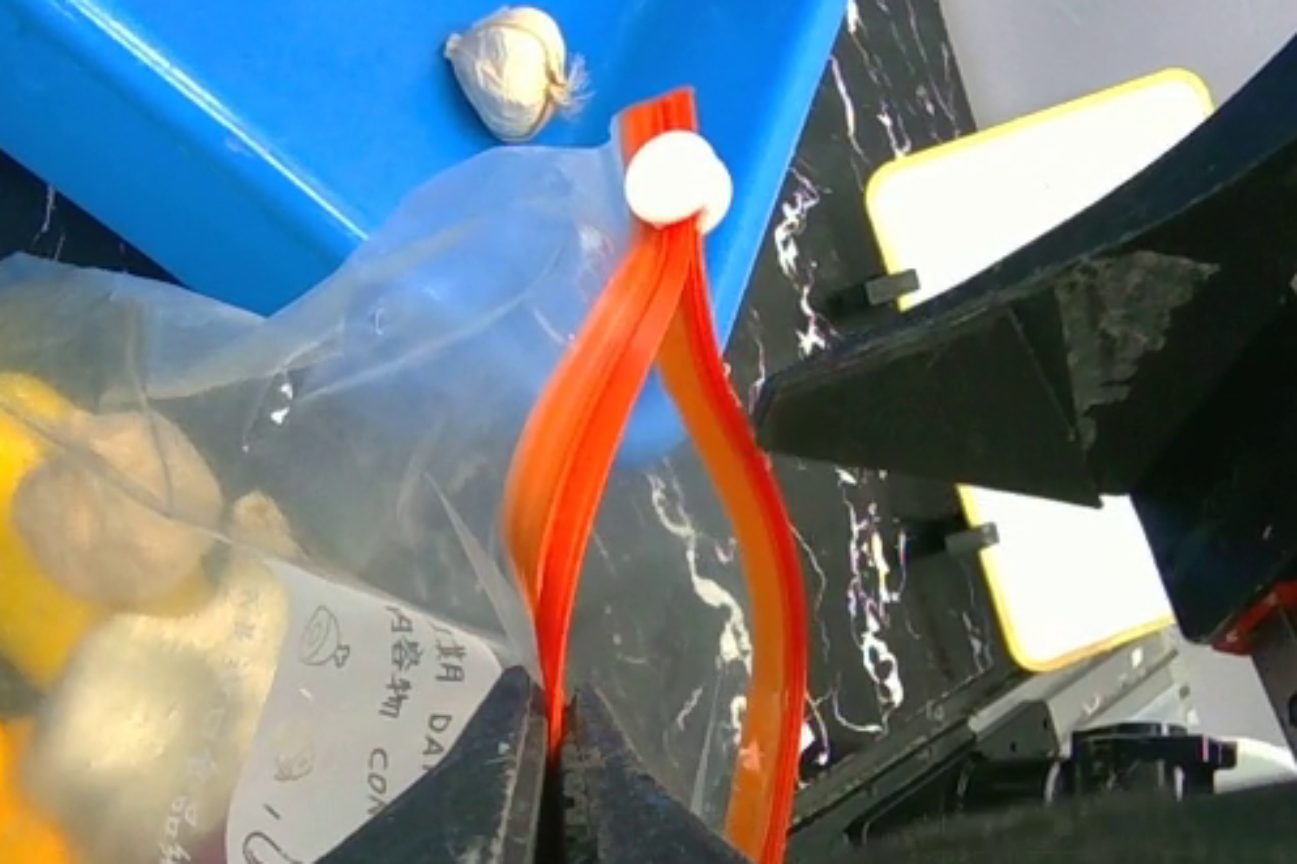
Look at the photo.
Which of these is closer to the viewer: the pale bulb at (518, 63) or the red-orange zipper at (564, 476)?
the red-orange zipper
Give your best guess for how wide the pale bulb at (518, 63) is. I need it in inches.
about 1.8 in
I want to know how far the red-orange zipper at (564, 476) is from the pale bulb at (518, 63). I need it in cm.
about 37.4 cm
